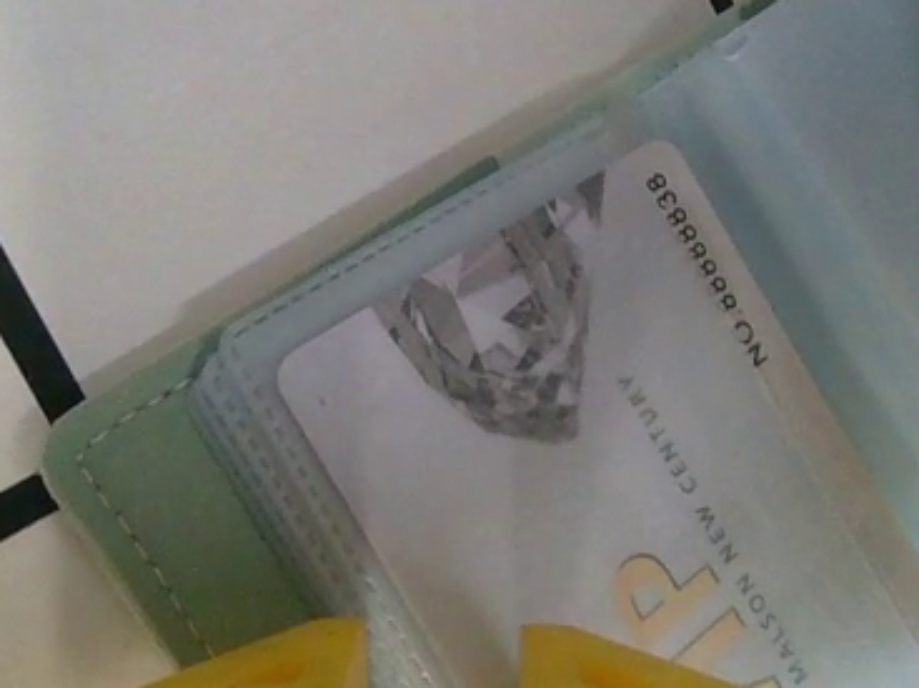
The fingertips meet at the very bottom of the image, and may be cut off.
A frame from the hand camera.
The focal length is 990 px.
From the fingertips, the distance to the open card holder at (141,509) comes to 0.032 metres.
